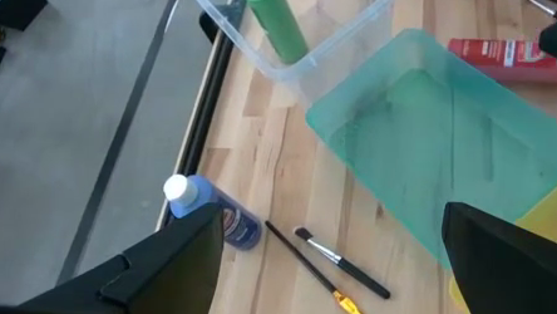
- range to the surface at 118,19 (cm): 248.9
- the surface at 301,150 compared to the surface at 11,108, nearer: surface at 301,150
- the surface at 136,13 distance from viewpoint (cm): 245.1
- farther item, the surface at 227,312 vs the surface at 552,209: surface at 227,312
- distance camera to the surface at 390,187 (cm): 49.7
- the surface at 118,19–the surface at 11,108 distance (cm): 82.7
